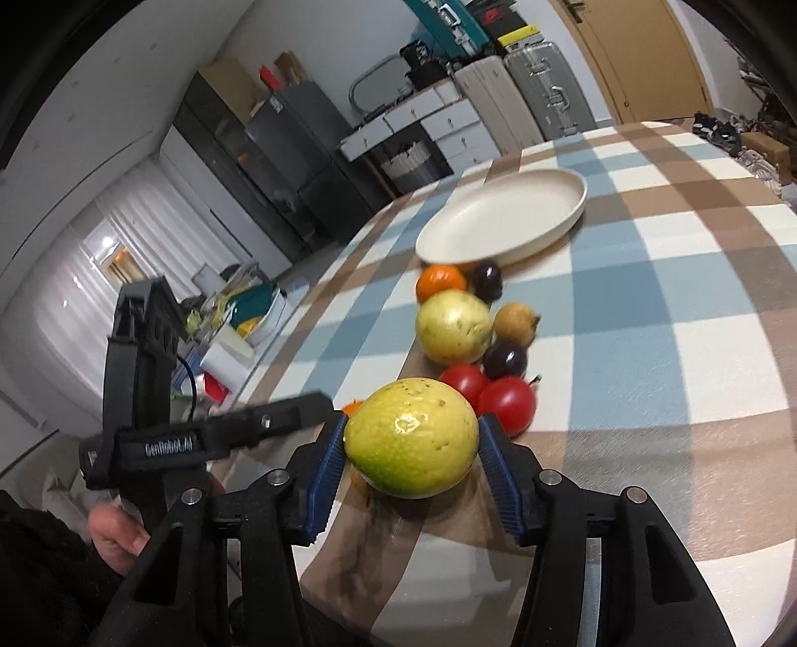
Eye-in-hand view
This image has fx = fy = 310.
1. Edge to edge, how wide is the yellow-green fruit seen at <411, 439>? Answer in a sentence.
It's about 4.8 centimeters across.
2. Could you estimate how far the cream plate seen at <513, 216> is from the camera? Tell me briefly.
Depth: 30.5 centimeters.
